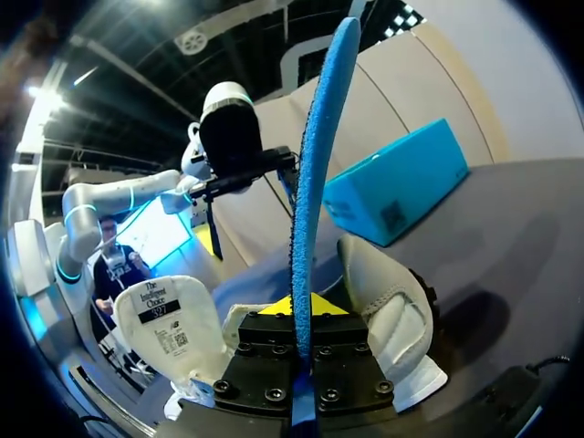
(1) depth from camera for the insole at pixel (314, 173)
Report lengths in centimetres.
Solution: 6.8 centimetres
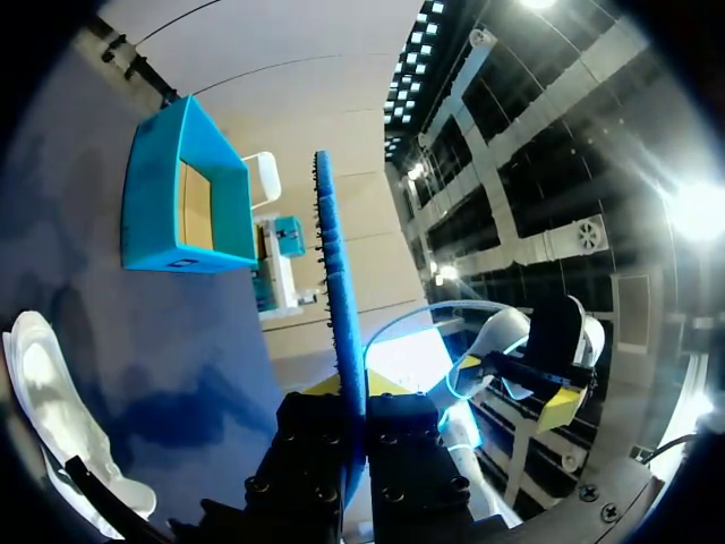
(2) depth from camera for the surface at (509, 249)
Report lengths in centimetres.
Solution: 435.6 centimetres
